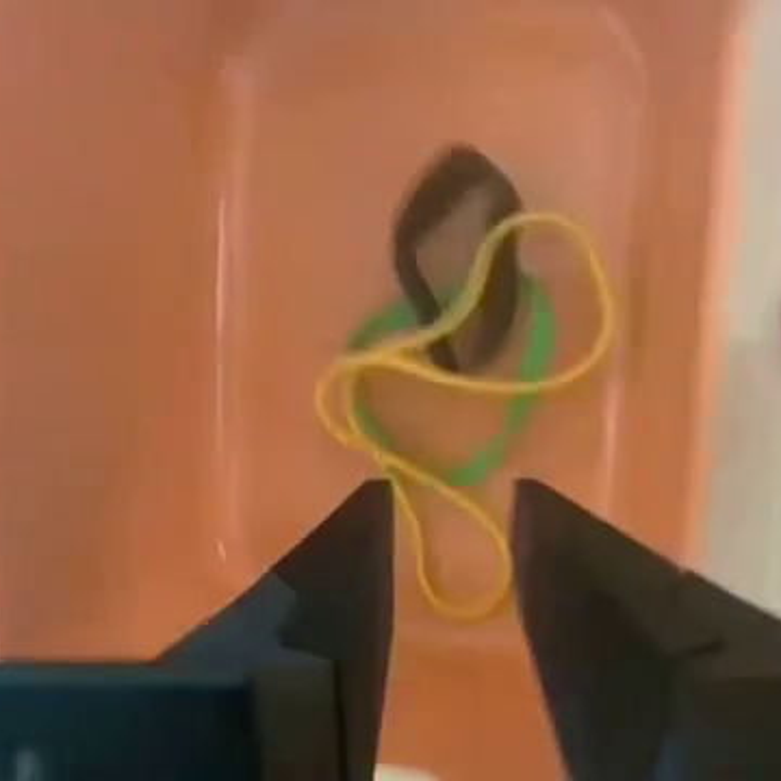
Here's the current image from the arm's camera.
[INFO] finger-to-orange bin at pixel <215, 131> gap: 13.9 centimetres
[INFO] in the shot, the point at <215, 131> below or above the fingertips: above
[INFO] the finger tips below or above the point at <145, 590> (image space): above
